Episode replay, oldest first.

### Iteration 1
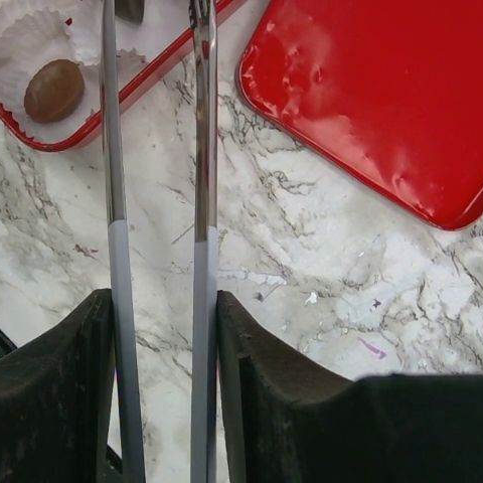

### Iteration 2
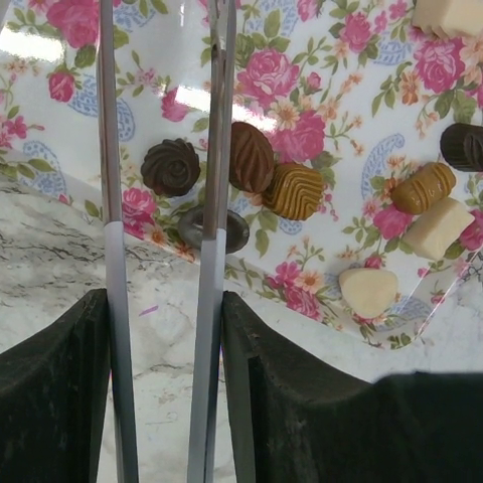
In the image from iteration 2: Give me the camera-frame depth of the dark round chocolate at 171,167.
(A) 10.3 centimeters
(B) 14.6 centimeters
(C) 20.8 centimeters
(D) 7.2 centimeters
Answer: C
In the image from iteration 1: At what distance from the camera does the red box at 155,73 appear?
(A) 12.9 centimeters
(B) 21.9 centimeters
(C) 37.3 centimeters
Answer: B
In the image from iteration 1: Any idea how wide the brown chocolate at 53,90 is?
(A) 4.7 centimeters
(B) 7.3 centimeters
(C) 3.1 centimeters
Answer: C
